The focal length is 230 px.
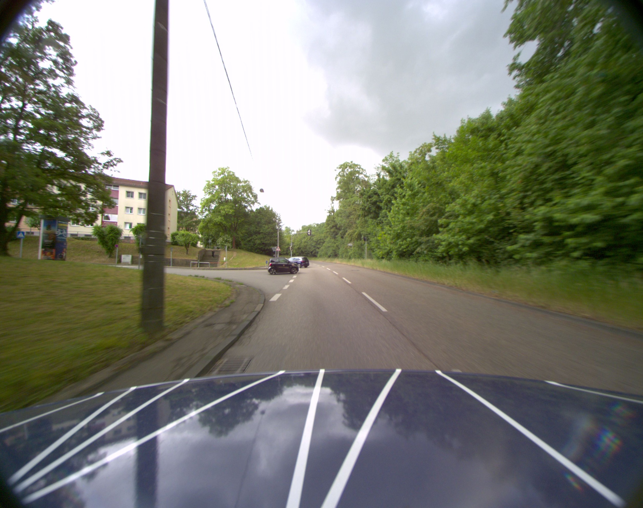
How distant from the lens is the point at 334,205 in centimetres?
6709

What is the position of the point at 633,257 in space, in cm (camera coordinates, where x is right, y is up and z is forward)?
(655, -1, 475)

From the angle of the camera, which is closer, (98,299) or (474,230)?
(98,299)

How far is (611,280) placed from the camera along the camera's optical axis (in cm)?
472

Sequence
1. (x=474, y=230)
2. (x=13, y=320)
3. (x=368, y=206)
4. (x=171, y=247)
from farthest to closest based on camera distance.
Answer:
(x=171, y=247) > (x=368, y=206) > (x=474, y=230) > (x=13, y=320)

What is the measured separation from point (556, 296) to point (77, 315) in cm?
1042

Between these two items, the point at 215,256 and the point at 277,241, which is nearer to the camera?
the point at 215,256

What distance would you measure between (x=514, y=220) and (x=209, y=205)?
177 ft

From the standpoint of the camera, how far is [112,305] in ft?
17.5

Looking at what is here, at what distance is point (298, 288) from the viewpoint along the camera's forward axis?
1192 cm

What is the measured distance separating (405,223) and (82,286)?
14354 millimetres

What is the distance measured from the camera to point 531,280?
683 cm

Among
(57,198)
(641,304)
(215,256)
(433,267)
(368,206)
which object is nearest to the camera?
(641,304)

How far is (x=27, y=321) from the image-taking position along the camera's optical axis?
3867 mm

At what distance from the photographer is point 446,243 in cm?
973

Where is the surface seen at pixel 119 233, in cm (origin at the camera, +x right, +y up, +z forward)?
(-2954, 339, 3282)

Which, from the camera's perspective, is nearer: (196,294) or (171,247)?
(196,294)

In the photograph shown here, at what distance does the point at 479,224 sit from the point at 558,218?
12.5 feet

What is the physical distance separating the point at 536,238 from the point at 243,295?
10296 mm

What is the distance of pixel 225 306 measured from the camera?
7313 millimetres

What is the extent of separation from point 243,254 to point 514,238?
165ft

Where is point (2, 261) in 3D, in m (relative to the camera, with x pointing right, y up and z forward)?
(-13.85, -0.23, 9.77)

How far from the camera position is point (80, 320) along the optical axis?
4.25 metres
